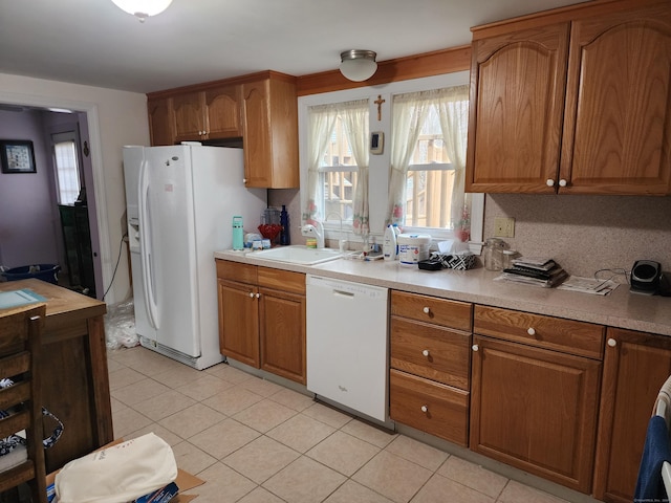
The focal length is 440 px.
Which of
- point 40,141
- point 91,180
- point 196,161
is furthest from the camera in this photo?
point 40,141

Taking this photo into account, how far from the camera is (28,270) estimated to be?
4.84m

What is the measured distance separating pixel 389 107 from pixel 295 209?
3.74 ft

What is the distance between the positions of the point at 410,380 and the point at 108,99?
11.0 feet

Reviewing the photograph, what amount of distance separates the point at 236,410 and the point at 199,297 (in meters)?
0.92

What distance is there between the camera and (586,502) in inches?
75.0

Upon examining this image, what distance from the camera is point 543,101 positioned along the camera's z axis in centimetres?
204

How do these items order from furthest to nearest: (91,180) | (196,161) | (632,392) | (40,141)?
(40,141) → (91,180) → (196,161) → (632,392)

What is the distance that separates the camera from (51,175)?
5.67 m

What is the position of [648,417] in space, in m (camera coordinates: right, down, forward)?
(1.18, 0.63, 1.66)

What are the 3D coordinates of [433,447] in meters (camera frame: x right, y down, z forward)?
(0.52, 1.04, 2.33)

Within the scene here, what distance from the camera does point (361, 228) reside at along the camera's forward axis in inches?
123

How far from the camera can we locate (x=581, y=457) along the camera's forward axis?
184cm

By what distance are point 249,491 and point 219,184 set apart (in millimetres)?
2074

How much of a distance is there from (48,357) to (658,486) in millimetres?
2038

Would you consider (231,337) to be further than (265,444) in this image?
Yes

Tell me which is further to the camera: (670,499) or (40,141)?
(40,141)

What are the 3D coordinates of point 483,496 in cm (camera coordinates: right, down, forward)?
(66, 110, 198)

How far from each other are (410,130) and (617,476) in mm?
2085

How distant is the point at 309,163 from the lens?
3375 millimetres

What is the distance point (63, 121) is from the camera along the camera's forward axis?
5301 mm

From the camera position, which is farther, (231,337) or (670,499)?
(231,337)

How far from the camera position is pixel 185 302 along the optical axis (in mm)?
3250
